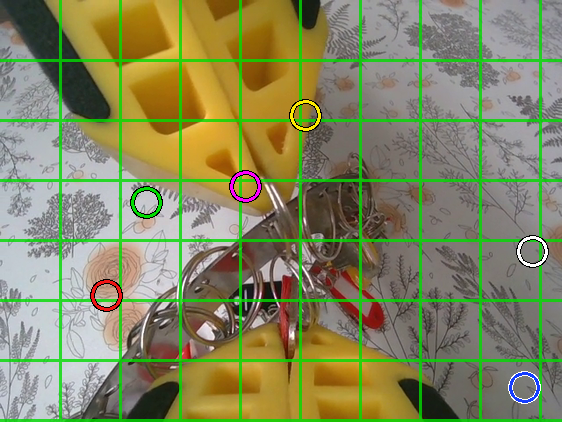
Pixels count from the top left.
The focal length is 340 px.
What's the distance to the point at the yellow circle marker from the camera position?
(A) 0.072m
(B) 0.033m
(A) 0.072m
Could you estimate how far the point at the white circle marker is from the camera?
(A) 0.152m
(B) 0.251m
(B) 0.251m
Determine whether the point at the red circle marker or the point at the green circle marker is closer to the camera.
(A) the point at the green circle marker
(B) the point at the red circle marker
(B) the point at the red circle marker
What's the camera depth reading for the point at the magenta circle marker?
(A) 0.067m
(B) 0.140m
(A) 0.067m
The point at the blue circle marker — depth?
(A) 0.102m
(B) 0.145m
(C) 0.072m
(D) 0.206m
(D) 0.206m
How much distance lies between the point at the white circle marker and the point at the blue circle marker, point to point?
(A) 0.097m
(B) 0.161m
(A) 0.097m
